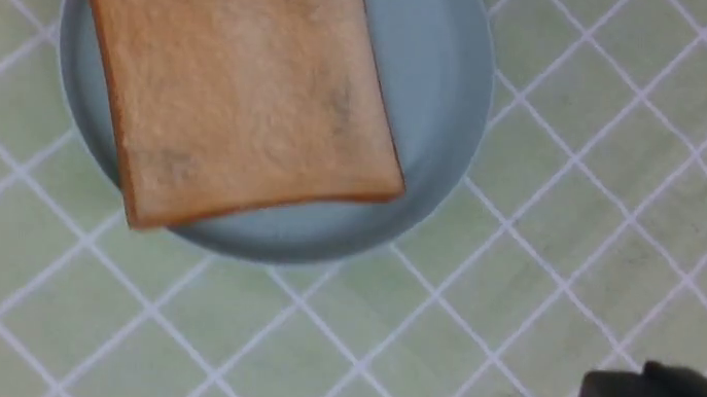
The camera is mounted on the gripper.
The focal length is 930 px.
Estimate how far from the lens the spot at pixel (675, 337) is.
The spot at pixel (675, 337) sits 17.5 in from the camera.

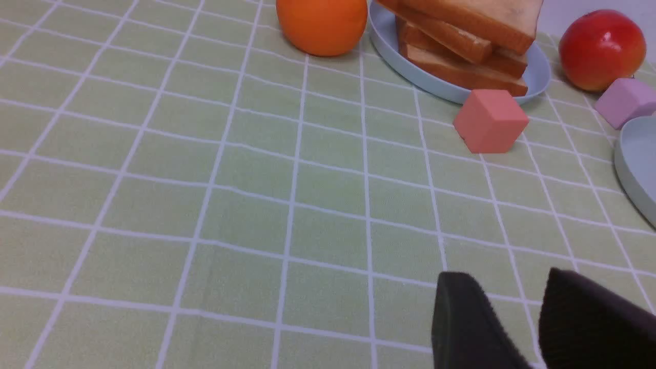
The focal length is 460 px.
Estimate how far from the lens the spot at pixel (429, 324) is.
The spot at pixel (429, 324) sits 9.8 in from the camera.

